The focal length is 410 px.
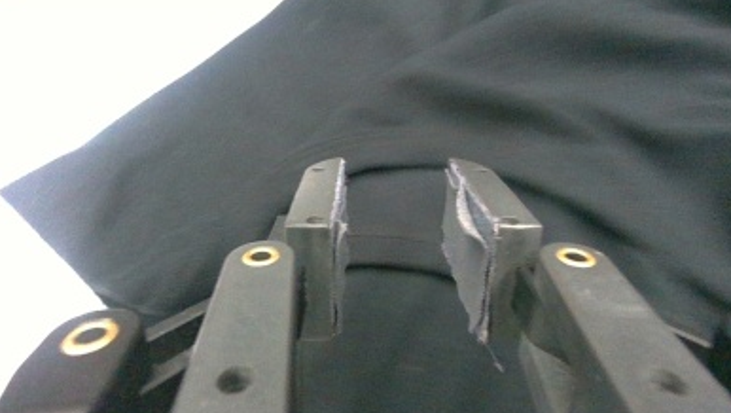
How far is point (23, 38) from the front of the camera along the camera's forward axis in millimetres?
260

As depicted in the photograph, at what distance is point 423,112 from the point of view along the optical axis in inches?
7.32

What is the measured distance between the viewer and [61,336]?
60mm

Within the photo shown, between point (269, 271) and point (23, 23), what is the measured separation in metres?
0.32

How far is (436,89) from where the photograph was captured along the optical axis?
18.8cm

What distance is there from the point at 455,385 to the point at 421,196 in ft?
0.24

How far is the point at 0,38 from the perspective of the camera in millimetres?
262

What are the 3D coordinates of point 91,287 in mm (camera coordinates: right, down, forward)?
(-104, 31, 155)

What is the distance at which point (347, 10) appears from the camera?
23.6cm

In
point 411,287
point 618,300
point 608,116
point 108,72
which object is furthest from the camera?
point 108,72

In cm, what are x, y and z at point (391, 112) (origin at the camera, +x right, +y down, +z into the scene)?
(1.2, -4.3, 18.7)

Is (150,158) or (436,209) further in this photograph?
(150,158)

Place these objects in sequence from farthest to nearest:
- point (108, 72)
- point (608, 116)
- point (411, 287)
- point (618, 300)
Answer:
point (108, 72), point (608, 116), point (411, 287), point (618, 300)

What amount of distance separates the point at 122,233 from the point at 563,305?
169 millimetres

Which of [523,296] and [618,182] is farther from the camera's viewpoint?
[618,182]

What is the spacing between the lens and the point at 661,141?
0.548 ft

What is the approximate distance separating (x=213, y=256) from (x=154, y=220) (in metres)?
0.04

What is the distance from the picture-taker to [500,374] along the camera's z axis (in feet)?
0.41

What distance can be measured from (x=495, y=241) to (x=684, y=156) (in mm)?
137

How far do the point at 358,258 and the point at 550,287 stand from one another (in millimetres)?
90

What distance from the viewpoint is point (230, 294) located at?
0.07 m

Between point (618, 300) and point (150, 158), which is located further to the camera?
point (150, 158)

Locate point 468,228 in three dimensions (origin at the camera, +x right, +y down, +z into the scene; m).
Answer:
(0.022, 0.005, 0.088)
